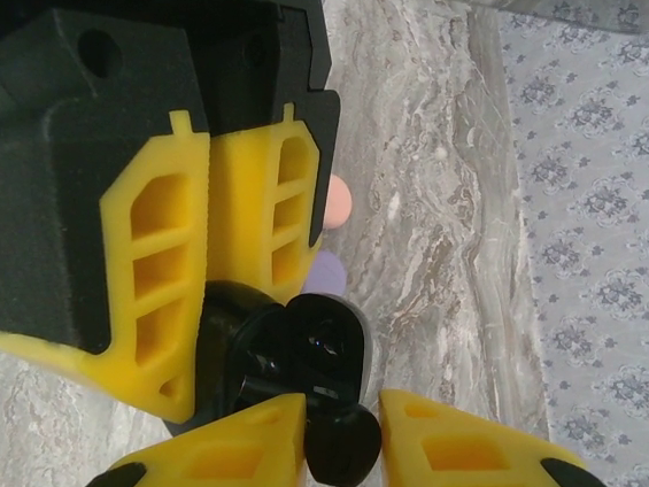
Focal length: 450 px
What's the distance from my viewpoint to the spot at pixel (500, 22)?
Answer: 0.655 metres
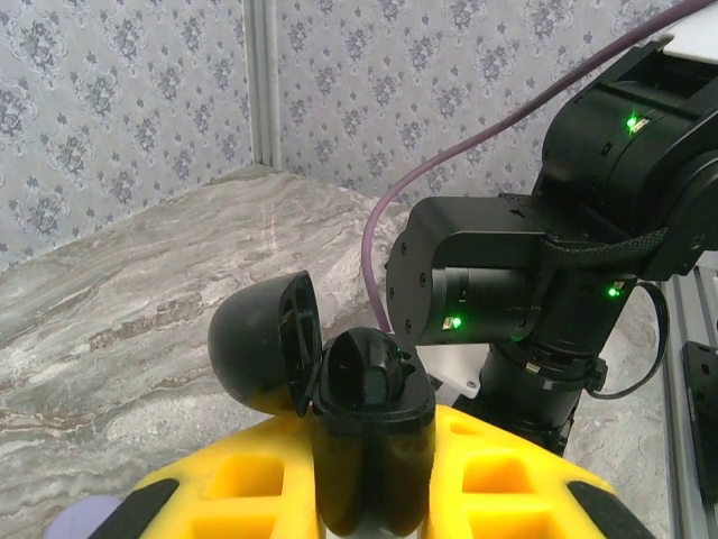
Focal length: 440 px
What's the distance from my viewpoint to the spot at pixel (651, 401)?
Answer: 0.417 metres
